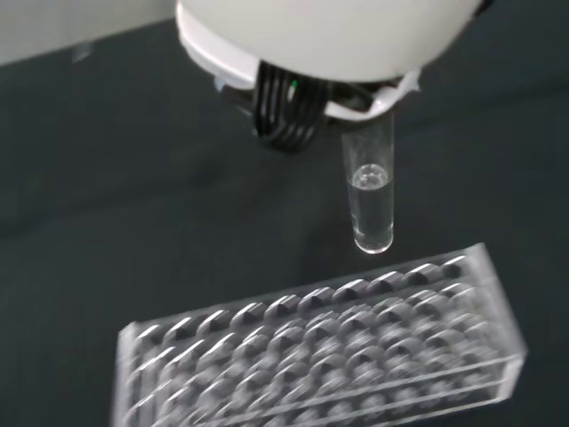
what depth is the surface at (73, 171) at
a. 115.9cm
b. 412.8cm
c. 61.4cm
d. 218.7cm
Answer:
c. 61.4cm
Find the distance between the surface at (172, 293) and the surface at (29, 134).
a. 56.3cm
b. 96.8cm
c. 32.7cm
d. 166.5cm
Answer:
c. 32.7cm
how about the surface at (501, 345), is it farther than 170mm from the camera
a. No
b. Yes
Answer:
b. Yes
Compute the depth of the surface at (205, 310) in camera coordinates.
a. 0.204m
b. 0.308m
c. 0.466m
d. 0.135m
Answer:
c. 0.466m
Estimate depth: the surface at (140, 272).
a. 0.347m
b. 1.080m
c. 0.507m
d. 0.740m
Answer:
c. 0.507m
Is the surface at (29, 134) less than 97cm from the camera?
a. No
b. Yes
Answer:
b. Yes
